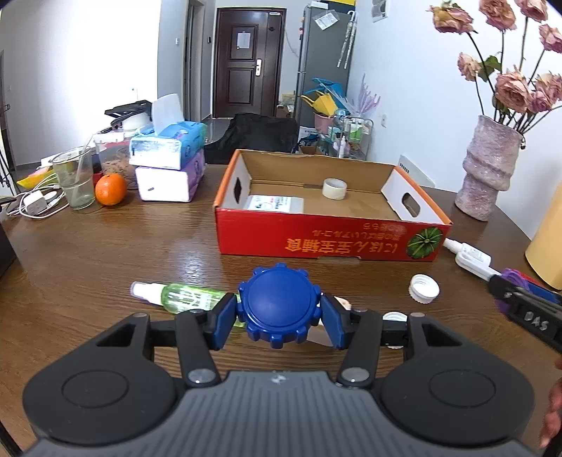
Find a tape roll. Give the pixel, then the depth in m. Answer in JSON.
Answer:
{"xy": [334, 188], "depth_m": 0.479}

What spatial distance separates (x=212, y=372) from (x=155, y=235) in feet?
1.137

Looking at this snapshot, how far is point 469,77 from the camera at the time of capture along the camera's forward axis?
15.61 inches

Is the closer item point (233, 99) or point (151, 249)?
point (151, 249)

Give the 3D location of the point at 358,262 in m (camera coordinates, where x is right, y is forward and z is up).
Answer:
(0.108, 0.349, -0.039)

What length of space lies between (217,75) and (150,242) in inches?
180.18

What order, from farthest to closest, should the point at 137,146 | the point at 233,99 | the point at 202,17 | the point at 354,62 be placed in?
the point at 233,99
the point at 202,17
the point at 354,62
the point at 137,146

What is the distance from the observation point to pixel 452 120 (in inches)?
35.80

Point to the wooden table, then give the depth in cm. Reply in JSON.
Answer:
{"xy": [105, 253], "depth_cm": 31.6}

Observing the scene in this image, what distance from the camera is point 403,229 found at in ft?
1.051

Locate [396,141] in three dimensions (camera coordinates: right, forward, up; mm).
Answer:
(743, 1491, 593)

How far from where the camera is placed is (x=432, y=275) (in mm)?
336

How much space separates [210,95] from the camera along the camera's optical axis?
4.037 meters

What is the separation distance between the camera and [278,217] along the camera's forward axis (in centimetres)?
30.4

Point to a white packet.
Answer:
[274,204]

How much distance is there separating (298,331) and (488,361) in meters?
0.094

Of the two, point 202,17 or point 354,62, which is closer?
point 354,62

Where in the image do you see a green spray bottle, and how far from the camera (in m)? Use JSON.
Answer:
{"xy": [186, 297], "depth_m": 0.240}

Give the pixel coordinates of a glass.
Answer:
(74,176)

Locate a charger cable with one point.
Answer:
(35,204)

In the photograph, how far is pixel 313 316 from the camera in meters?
0.134

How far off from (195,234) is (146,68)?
2583 mm

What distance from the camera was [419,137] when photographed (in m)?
1.218
